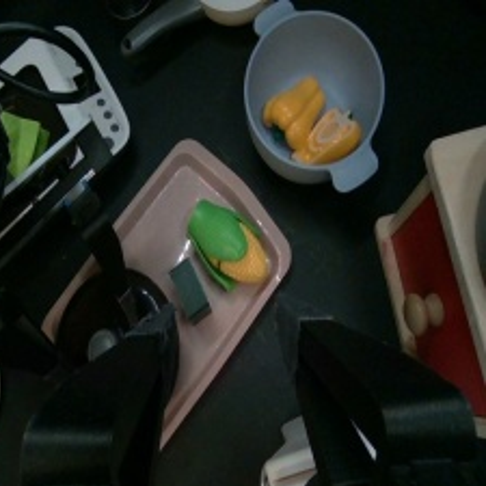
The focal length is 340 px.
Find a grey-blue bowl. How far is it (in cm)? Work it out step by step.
Position in the image: (292, 44)
Opposite edges: (246, 89), (383, 103)
Size in the image = sqrt((383 - 246)**2 + (103 - 89)**2) = 138 px
True size ~ 12.1 cm
Distance = focal length * true size / size in the image = 340 * 12.1 / 138 = 29.8 cm
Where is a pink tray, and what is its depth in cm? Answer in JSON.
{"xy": [152, 230], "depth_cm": 35.5}
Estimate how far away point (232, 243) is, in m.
0.293
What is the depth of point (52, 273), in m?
0.362
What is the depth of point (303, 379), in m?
0.122
